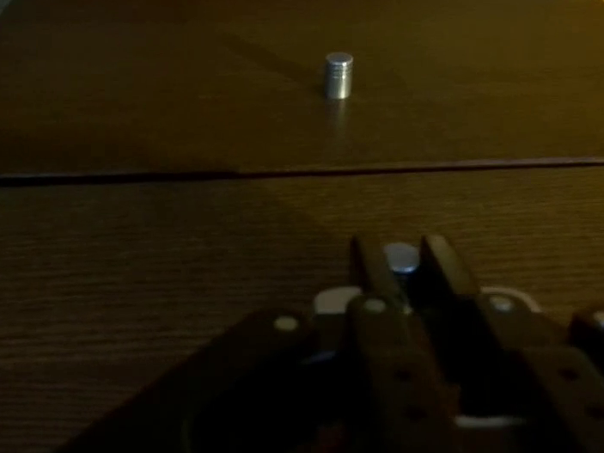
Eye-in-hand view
How far into the scene is the small round metal knob at column 401, row 257, counting from the camera? It's roughly 162 millimetres from the lens.
So how far is the spot at column 436, row 168 from the small round metal knob at column 401, row 257? ~76 millimetres
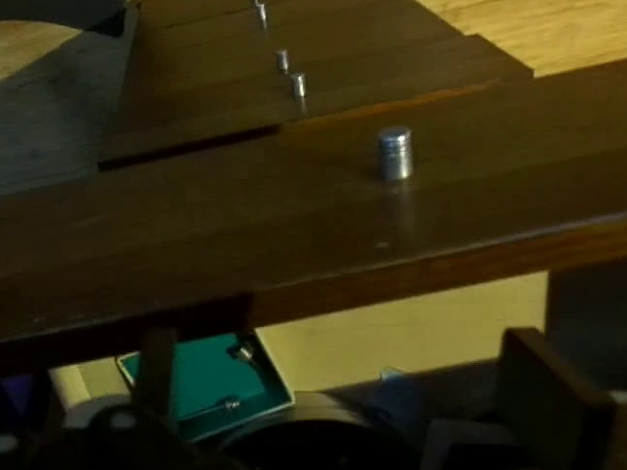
How far into the scene is the spot at column 546, row 318, counting from the camera? It's roughly 356 millimetres from the lens.
So how far is the spot at column 102, row 19 from the spot at column 546, row 318? ~1047 millimetres
